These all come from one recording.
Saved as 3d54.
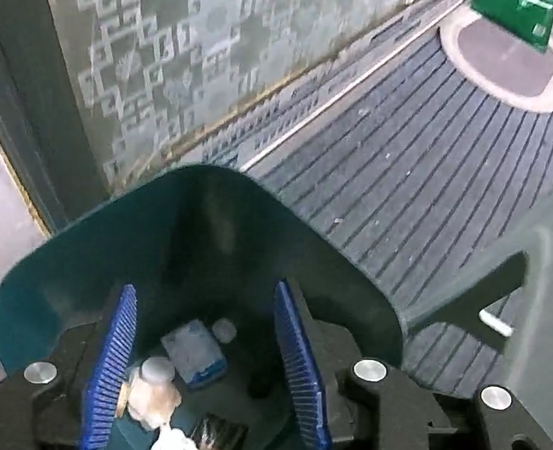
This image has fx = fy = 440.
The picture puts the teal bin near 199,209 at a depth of 35.4 cm.
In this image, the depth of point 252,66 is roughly 51.3 cm.
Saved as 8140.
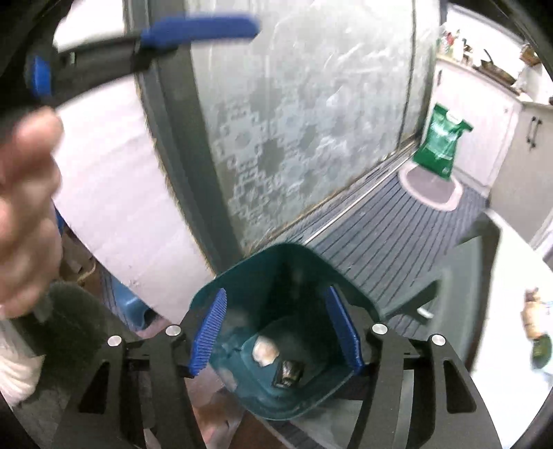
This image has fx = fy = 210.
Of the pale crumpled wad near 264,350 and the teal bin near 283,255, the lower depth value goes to the teal bin.
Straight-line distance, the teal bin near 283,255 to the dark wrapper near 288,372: 28.5 cm.
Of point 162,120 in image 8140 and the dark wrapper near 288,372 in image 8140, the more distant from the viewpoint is the dark wrapper near 288,372 in image 8140.
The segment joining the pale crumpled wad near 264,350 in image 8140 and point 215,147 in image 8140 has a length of 44.6 cm.
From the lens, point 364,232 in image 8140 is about 71.4 cm away.
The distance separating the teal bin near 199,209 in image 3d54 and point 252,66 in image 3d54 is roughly 24.6 cm.
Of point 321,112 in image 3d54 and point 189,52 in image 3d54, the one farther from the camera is point 321,112 in image 3d54.
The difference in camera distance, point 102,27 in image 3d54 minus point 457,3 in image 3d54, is -73.4 cm.
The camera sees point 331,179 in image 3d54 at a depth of 69.2 cm.
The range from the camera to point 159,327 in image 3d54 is 48.8 cm.
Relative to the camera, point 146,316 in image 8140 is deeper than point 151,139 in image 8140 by 47.1 cm.
